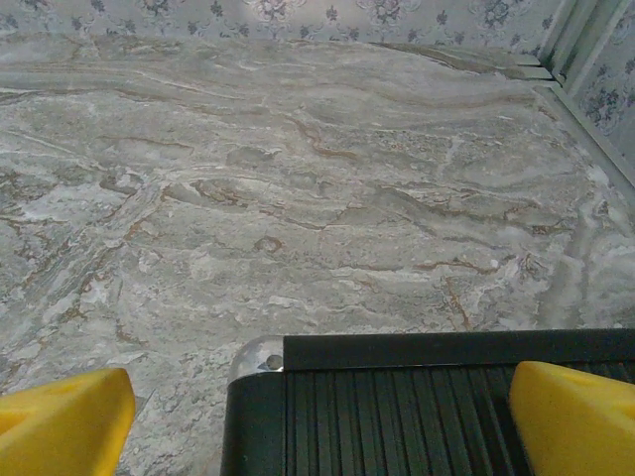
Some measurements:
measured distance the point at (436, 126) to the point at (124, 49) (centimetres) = 28.9
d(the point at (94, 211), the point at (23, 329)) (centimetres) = 7.5
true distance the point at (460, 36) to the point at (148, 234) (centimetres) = 38.1
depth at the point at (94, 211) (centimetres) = 22.2
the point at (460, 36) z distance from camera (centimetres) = 41.0
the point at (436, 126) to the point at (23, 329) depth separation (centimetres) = 12.4
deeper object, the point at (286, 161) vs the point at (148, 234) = point at (286, 161)
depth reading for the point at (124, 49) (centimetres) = 35.3
